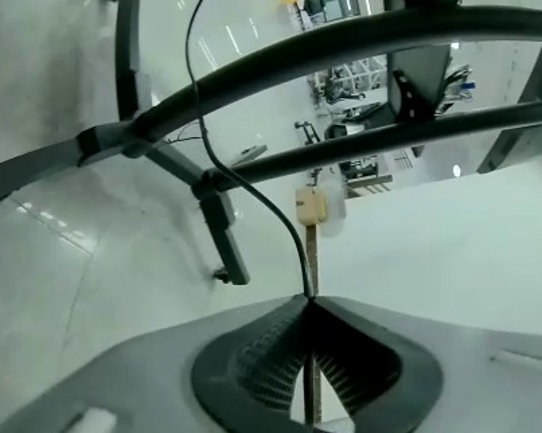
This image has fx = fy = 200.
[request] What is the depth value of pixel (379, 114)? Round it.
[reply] Around 58 in.
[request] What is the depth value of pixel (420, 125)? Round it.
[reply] Around 11 in.
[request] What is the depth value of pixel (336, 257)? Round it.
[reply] Around 54 in.
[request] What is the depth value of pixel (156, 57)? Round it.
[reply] Around 18 in.
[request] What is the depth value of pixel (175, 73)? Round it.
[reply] Around 21 in.
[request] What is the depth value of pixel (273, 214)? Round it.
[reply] Around 43 in.
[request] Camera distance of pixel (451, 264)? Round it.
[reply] Around 38 in.
